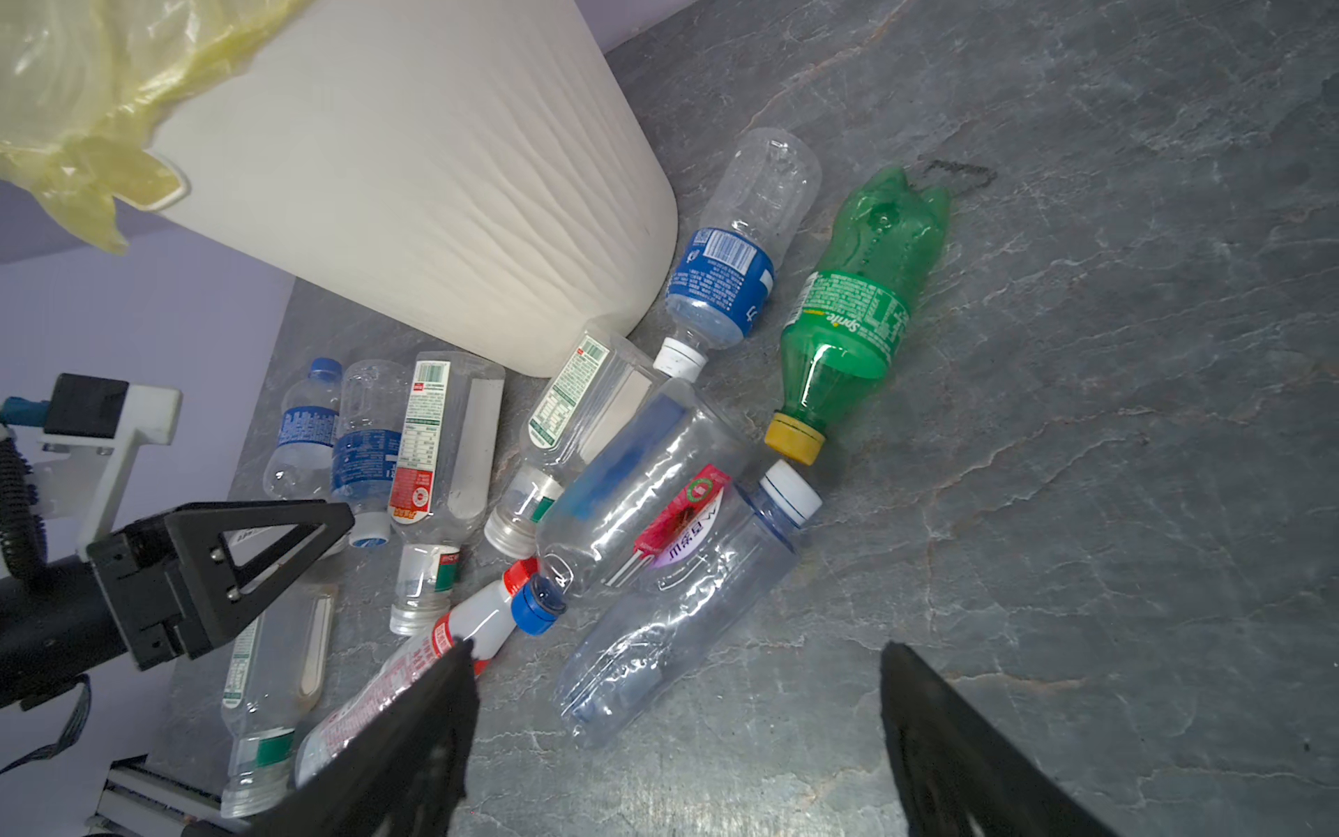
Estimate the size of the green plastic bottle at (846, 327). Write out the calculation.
Physical span ≈ 15.1 cm
Opposite edges: (787, 455), (911, 188)
Apparent span = √((911 - 787)² + (455 - 188)²) = 294 px
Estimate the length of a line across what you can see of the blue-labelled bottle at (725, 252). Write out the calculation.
Physical span ≈ 5.8 cm
Opposite edges: (692, 236), (774, 276)
Apparent span = √((774 - 692)² + (276 - 236)²) = 91 px
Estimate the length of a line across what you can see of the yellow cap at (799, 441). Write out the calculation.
Physical span ≈ 2.9 cm
Opposite edges: (769, 427), (819, 451)
Apparent span = √((819 - 769)² + (451 - 427)²) = 55 px
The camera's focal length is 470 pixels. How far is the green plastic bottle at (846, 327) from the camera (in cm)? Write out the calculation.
Distance from the camera = focal length · physical span / apparent span = 470 · 15.1 / 294 = 24.1 cm
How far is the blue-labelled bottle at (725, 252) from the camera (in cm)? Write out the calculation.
Distance from the camera = focal length · physical span / apparent span = 470 · 5.8 / 91 = 30.0 cm
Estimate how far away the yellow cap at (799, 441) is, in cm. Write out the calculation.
Distance from the camera = focal length · physical span / apparent span = 470 · 2.9 / 55 = 24.8 cm
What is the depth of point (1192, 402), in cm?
21.8
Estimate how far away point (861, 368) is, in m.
0.248
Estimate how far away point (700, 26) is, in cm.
46.5
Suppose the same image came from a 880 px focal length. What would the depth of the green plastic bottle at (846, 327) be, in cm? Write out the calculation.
Distance from the camera = focal length · physical span / apparent span = 880 · 15.1 / 294 = 45.2 cm
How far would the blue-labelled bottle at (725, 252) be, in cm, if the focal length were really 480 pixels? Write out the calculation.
Distance from the camera = focal length · physical span / apparent span = 480 · 5.8 / 91 = 30.6 cm
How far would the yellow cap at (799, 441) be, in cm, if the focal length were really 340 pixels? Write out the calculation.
Distance from the camera = focal length · physical span / apparent span = 340 · 2.9 / 55 = 17.9 cm
